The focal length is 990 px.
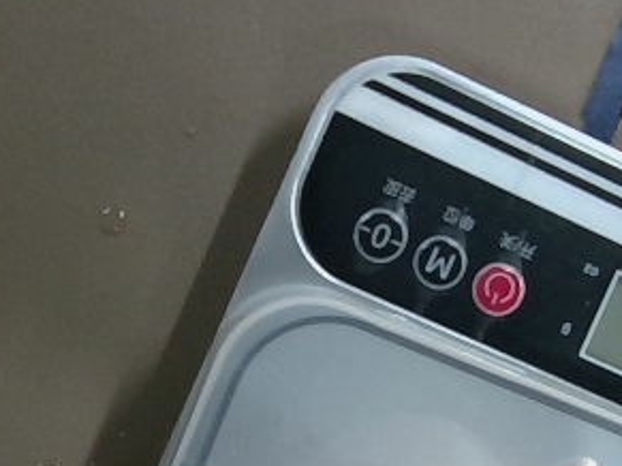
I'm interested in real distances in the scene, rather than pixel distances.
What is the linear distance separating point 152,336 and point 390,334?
6.0 centimetres

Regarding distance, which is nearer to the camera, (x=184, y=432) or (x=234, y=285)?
(x=184, y=432)

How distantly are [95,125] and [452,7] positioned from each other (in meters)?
0.087

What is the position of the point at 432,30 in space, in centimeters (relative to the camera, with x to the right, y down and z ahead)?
(2.9, -4.7, 23.7)

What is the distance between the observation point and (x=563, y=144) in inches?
8.71

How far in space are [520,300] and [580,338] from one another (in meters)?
0.017

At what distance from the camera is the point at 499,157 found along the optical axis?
0.219m

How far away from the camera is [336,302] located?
20.7cm

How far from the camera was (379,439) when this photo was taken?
0.203 m

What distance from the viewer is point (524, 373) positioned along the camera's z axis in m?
0.211

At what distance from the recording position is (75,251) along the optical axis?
22.8cm

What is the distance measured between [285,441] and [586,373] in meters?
0.071

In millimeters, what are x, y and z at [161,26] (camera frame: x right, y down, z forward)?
(-34, -47, 230)

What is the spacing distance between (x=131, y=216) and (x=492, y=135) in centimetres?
8.3

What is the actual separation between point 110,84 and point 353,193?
62mm

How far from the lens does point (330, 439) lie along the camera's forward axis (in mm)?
202

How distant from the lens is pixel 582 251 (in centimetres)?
22.1

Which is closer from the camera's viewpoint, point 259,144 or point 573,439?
point 573,439

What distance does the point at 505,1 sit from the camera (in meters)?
0.239

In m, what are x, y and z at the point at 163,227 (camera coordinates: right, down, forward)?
(-0.034, -0.001, 0.231)

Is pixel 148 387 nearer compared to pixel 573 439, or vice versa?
pixel 573 439
